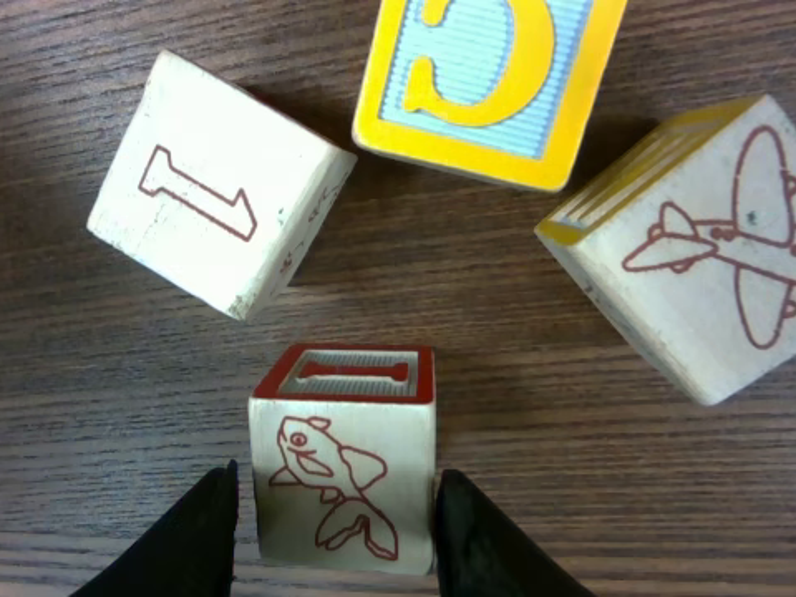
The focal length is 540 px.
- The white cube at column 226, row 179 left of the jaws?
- Yes
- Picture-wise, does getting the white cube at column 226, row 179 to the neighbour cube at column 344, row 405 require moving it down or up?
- Down
